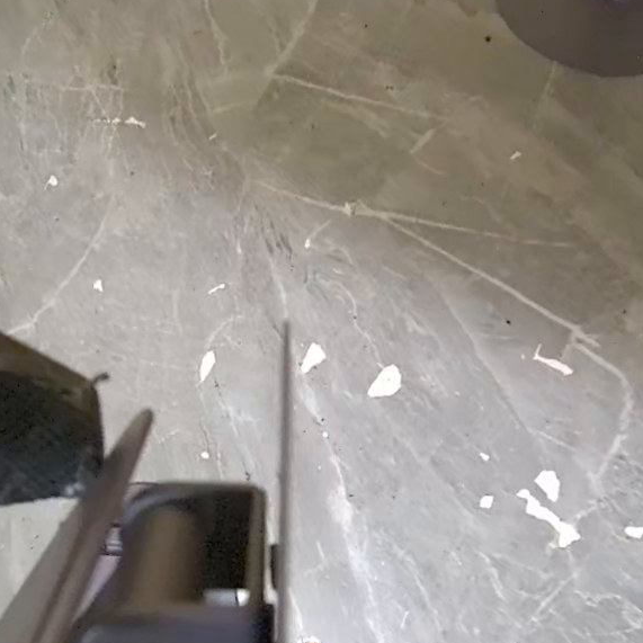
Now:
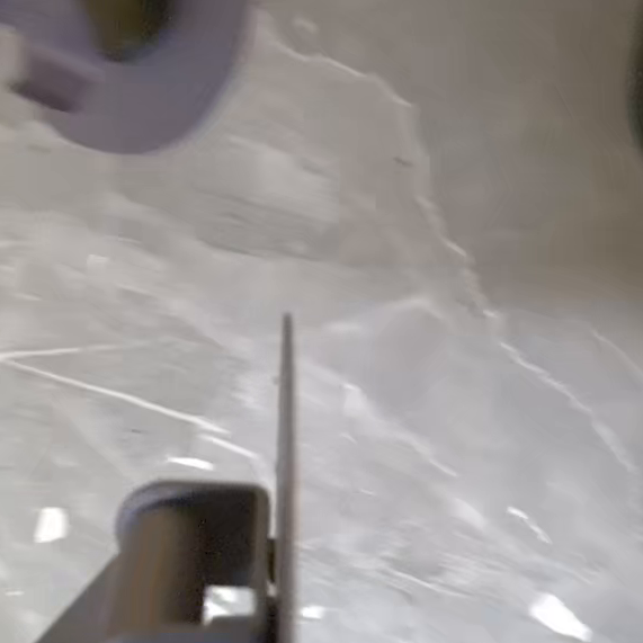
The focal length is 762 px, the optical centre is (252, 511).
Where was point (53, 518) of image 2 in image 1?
[391, 376]
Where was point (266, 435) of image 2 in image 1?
[639, 359]
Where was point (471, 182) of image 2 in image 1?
out of view
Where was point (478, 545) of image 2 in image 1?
out of view
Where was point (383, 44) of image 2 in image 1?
out of view
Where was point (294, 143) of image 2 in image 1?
out of view
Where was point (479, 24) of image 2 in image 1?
out of view
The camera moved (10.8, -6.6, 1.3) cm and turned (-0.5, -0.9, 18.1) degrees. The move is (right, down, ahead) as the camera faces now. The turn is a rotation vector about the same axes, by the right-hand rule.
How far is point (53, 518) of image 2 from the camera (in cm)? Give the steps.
Match in image 1: (391, 376)
Lens distortion: small, but non-square pixels can throw off triangulation
Depth ≈ 26.8 cm
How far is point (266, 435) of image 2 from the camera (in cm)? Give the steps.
Match in image 1: (639, 359)
Lens distortion: small, but non-square pixels can throw off triangulation
Depth ≈ 23.9 cm
